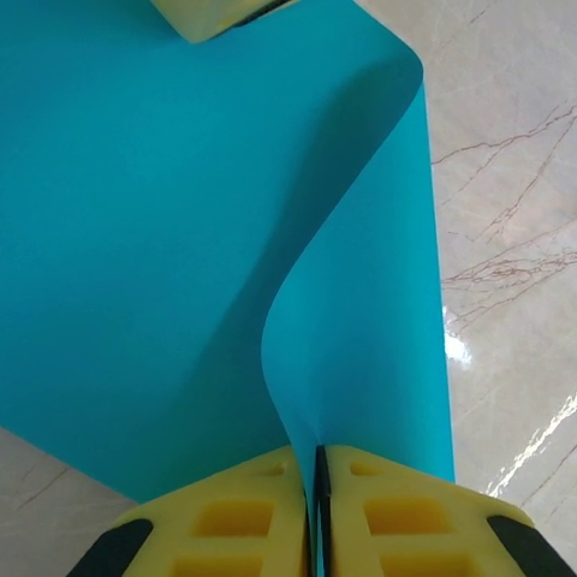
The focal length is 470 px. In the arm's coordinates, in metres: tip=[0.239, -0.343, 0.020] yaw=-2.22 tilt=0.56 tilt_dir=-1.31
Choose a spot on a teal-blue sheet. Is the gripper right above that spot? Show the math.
Teal-blue sheet: at (189, 261)
Spot straight below the gripper: (314, 464)
Offset right in the image ≈ -0.024 m
Offset up in the image ≈ 0.041 m
Image right, in the arm's axes = (cos(yaw), sin(yaw)) = (cos(-2.22), sin(-2.22)) = (-0.605, -0.797)
Image up, in the arm's axes = (-sin(yaw), cos(yaw)) = (0.797, -0.605)
Move = offset right * image right + offset up * image up = -0.024 * (-0.605, -0.797) + 0.041 * (0.797, -0.605) = (0.047, -0.006) m
New position = tip + move = (0.239, -0.343) + (0.047, -0.006) = (0.286, -0.349) m
Length of the move = sqrt(0.047^2 + (-0.006)^2) = 0.047 m
Lined up (within 0.02 m)? 0.047 >= 0.02, so no
